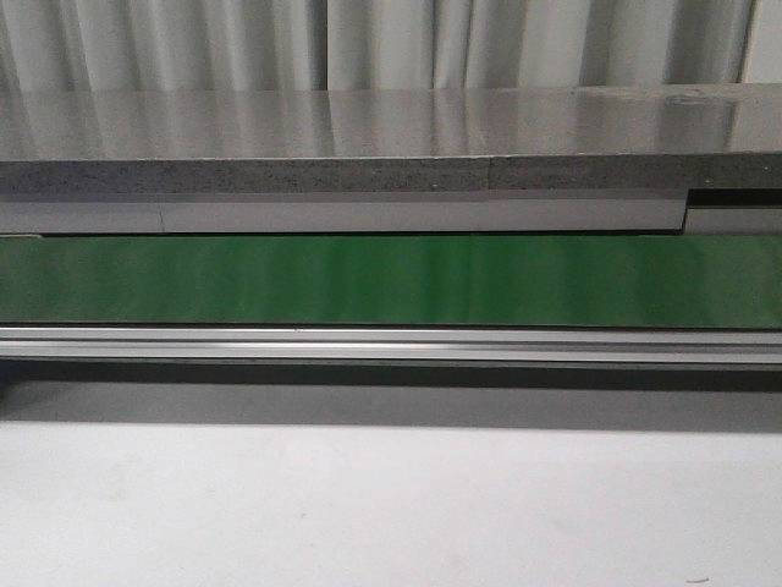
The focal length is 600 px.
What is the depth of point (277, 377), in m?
0.429
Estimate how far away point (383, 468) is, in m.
0.343
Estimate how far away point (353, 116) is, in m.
1.272
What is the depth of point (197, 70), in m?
1.274
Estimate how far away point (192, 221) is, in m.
0.699
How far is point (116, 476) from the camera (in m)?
0.339
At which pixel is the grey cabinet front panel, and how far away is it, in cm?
(517, 212), 67.9 cm
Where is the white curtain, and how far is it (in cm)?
(47, 45), 126.1 cm
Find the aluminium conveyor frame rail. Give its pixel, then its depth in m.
(485, 345), 0.360 m
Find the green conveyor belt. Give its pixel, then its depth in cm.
(721, 280), 39.8 cm
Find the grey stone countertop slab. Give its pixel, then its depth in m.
(249, 140), 1.290 m
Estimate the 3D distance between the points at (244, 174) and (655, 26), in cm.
93.7
